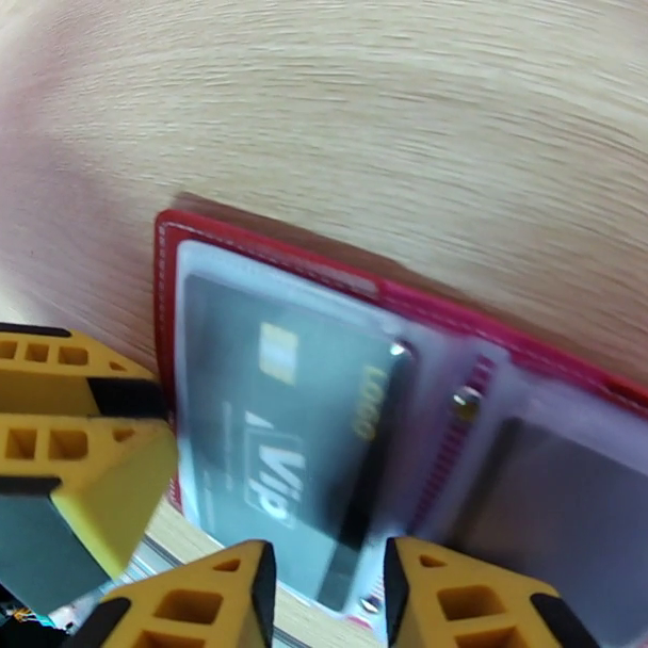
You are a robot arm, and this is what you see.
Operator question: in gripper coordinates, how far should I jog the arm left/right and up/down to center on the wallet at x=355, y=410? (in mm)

The sideways and vertical offset from the gripper's axis to the wallet at x=355, y=410 is 4 millimeters to the right and 31 millimeters up.

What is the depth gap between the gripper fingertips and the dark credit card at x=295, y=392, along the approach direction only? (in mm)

About 20 millimeters along the axis.

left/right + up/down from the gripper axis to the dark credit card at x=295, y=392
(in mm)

Shift 8 millimeters to the left and 31 millimeters up.

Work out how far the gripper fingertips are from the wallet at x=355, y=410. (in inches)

About 1.3 inches from the wallet at x=355, y=410.

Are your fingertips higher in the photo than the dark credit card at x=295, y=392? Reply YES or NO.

NO.

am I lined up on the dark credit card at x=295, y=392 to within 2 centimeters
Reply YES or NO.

NO.

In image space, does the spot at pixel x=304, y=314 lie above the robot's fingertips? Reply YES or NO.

YES.

